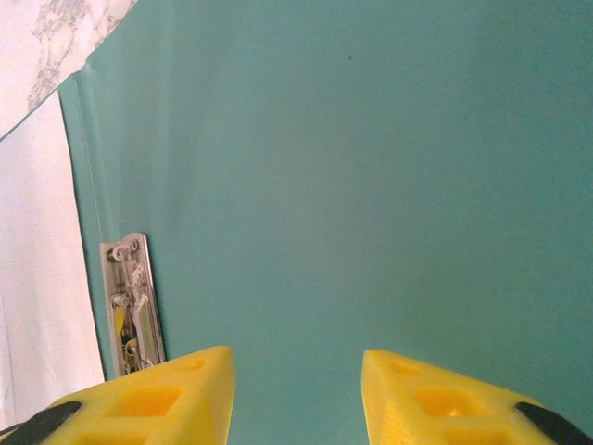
How far is pixel <218, 269> located from pixel <299, 151>?
1. 9.3 centimetres
2. 6.1 centimetres

2

Is pixel <201, 227> less than 8.1 centimetres from the camera?
1. No
2. Yes

1

I want to know how far pixel <457, 406> is from the camera.
1. 4.5 centimetres
2. 7.1 centimetres
3. 11.1 centimetres

2

How far from pixel <171, 218> is pixel <263, 252>?
1. 12.1 centimetres
2. 5.8 centimetres

2

dist pixel <449, 88> to pixel <457, 406>?
1. 7.3 centimetres
2. 4.3 centimetres

1

